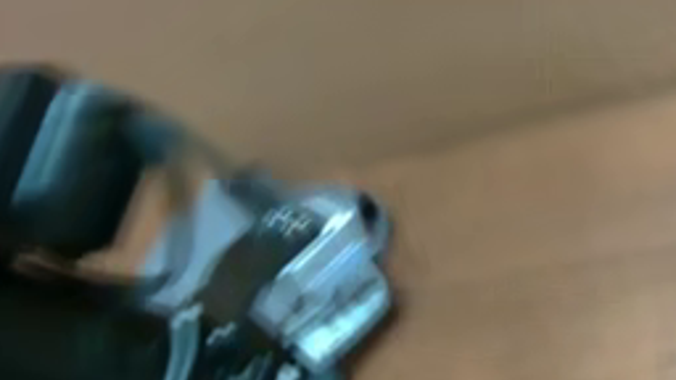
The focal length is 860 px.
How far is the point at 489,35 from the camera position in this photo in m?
0.708

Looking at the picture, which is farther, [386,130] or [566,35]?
[386,130]

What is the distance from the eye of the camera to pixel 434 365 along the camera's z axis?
681 mm

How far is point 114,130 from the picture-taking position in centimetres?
34.8

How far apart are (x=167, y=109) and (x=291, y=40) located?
17.9 centimetres

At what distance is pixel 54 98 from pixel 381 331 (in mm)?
445

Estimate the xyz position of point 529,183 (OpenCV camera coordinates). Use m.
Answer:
(0.169, -0.006, 0.738)

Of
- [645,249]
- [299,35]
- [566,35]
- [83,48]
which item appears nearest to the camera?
[645,249]

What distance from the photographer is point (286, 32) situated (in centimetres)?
75.7

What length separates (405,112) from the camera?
2.651 ft

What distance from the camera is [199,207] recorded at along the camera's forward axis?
0.419 meters

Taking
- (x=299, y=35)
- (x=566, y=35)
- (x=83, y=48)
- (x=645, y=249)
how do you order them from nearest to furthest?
(x=645, y=249), (x=566, y=35), (x=299, y=35), (x=83, y=48)

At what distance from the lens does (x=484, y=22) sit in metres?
0.696

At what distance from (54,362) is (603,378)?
38.9 centimetres

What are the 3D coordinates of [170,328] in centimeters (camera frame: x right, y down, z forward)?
(-6.7, 5.7, 36.3)

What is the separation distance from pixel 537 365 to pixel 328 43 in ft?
1.075

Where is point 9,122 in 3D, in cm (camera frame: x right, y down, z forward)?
(-11.7, -2.4, 33.5)

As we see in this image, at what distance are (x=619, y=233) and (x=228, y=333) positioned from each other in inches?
15.21

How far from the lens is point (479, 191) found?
769mm

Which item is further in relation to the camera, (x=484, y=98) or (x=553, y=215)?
(x=484, y=98)

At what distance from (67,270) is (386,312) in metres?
0.426

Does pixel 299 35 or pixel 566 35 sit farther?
pixel 299 35

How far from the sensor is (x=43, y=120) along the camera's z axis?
13.52 inches
